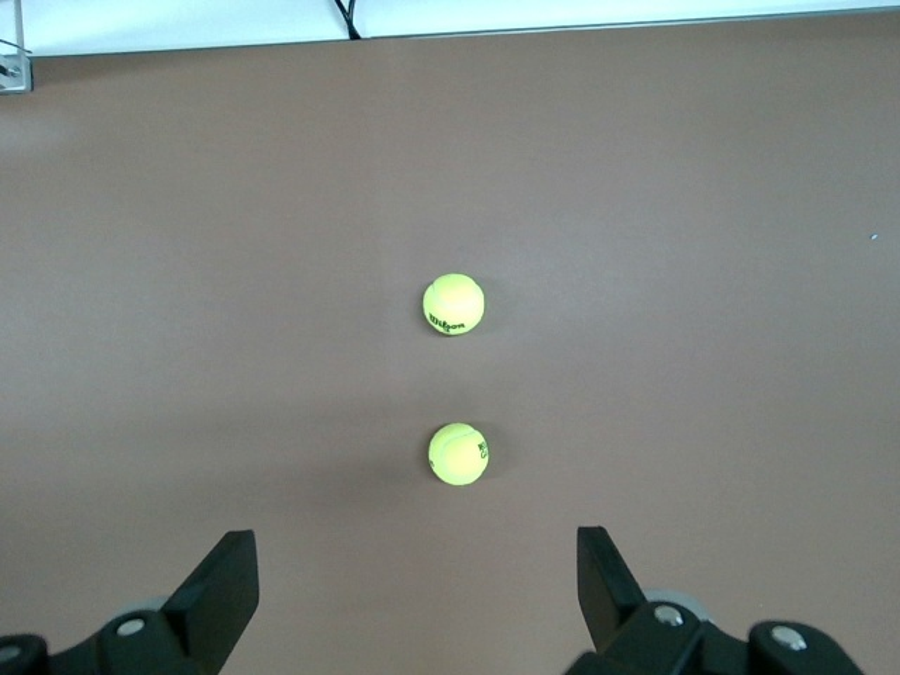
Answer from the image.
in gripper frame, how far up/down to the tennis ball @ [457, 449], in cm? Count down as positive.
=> 10.8
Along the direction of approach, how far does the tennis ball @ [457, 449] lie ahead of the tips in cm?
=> 41.8
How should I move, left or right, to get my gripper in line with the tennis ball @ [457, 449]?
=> right
